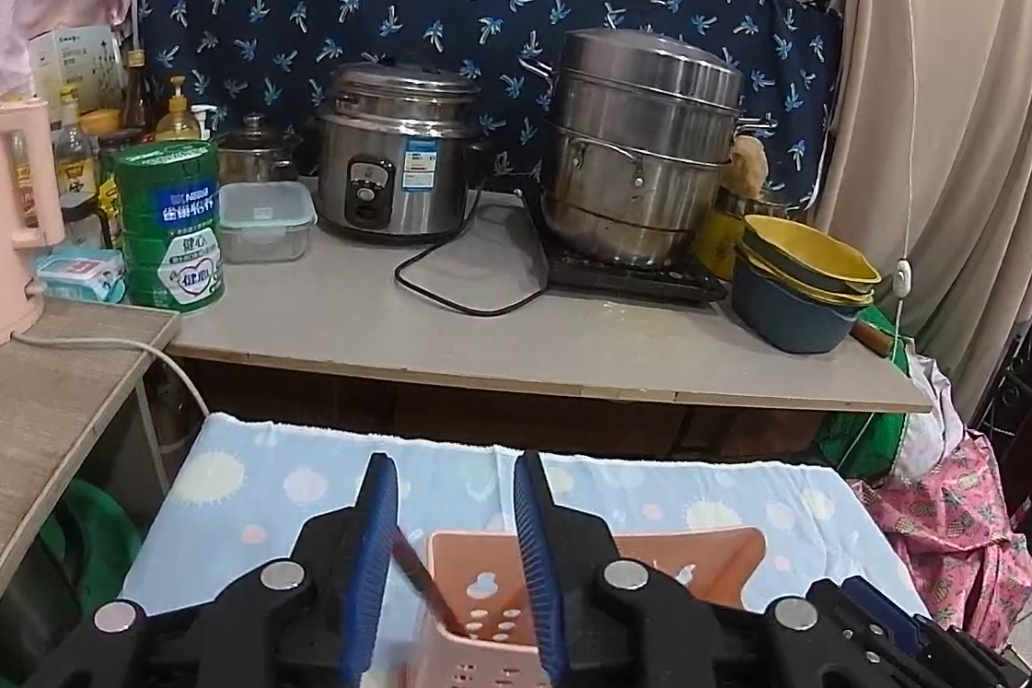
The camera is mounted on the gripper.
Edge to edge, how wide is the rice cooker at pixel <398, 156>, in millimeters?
The estimated width of the rice cooker at pixel <398, 156> is 239 mm.
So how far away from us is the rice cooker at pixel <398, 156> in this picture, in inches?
The estimated depth of the rice cooker at pixel <398, 156> from the camera is 30.7 in.
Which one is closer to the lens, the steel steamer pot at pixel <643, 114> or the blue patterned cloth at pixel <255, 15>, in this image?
Comparing the steel steamer pot at pixel <643, 114> with the blue patterned cloth at pixel <255, 15>, the nearer to the camera is the steel steamer pot.
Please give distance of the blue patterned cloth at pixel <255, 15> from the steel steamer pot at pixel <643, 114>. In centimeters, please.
Straight-line distance, the blue patterned cloth at pixel <255, 15> to the steel steamer pot at pixel <643, 114>: 75.6 cm.
